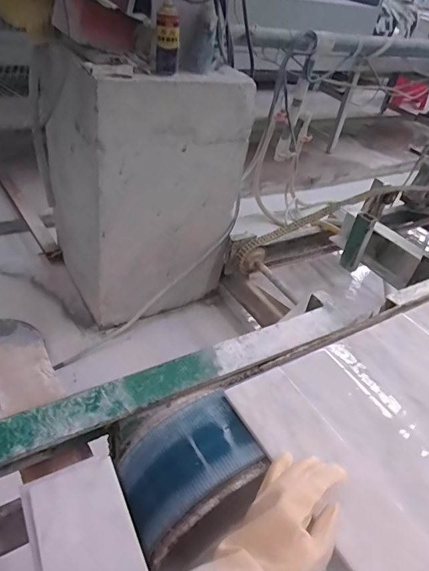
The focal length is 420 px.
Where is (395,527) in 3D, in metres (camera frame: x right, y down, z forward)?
(0.206, 0.275, 0.477)

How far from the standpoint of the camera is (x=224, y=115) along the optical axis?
53.22 inches

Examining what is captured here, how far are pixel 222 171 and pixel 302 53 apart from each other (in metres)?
0.845

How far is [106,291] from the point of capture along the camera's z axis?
1.514 m

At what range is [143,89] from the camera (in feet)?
3.682

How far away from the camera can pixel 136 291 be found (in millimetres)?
1577

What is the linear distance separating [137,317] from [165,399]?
1.052 meters

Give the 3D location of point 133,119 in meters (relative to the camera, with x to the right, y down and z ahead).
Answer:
(-0.223, -0.462, 1.164)

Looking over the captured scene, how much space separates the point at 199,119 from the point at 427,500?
1.153 metres

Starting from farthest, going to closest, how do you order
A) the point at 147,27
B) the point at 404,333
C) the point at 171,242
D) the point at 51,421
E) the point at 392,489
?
1. the point at 171,242
2. the point at 147,27
3. the point at 404,333
4. the point at 51,421
5. the point at 392,489

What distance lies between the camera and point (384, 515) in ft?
1.592

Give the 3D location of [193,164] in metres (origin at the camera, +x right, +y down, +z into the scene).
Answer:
(-0.070, -0.402, 1.392)

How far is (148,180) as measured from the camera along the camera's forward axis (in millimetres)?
1333

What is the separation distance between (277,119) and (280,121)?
0.024 metres

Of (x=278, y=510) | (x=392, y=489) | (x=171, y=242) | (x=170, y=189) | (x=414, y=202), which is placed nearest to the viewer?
(x=278, y=510)

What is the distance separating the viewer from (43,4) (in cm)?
123.2

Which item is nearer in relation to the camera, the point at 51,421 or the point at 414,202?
the point at 51,421

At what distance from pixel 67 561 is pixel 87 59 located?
1169 mm

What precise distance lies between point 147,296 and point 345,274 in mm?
1041

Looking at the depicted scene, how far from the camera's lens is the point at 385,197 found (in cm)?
190.0

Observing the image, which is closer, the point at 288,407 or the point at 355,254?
the point at 288,407

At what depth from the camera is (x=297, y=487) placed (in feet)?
1.421

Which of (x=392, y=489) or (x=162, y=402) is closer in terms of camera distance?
(x=392, y=489)
